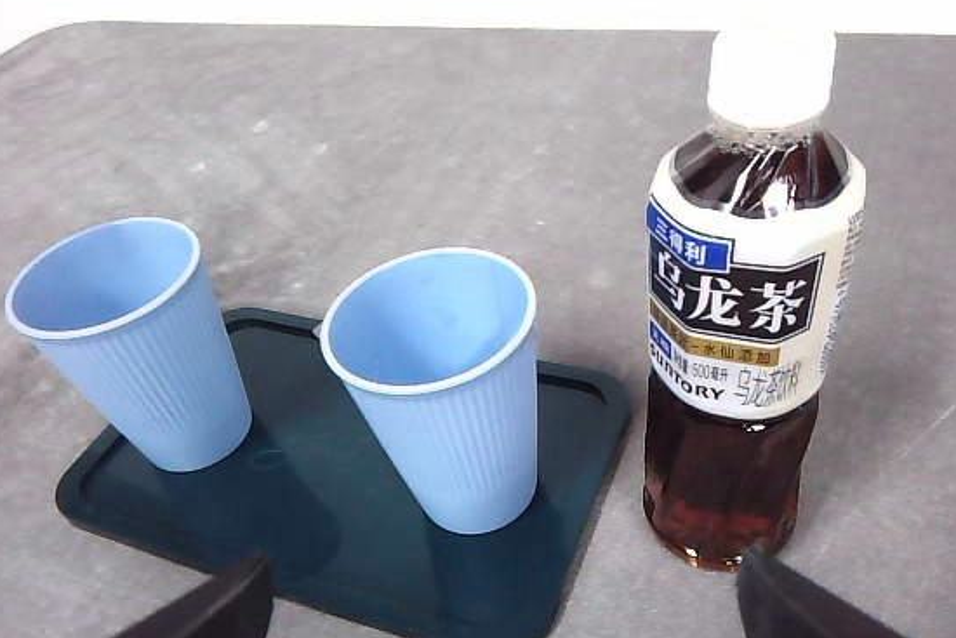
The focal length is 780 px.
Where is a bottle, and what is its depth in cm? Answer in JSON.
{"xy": [755, 212], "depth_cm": 20.5}
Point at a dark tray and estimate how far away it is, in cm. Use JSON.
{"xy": [310, 494], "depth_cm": 37.4}
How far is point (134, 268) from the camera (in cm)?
37.0
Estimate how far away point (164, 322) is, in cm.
32.8
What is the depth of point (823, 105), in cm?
20.0
